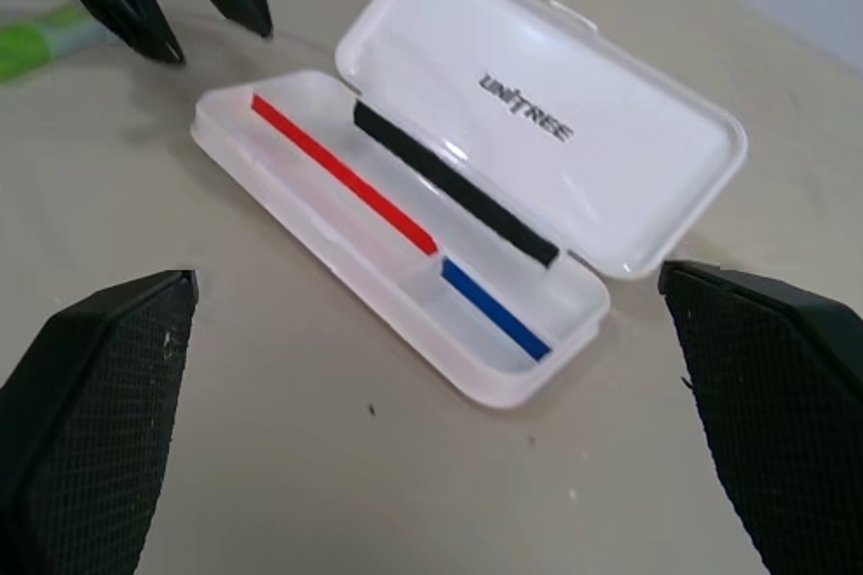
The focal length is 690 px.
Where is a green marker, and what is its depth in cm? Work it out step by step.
Pixel: (4, 54)
Edges: (30, 21), (44, 64)
Size in pixels = sqrt((44 - 30)^2 + (64 - 21)^2) = 45 px
Real size ≈ 2.3 cm
Depth = focal length * real size / size in pixels = 690 * 2.3 / 45 = 35.3 cm
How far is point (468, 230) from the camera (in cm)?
33.3
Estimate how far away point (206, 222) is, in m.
0.298
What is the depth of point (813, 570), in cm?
6.8
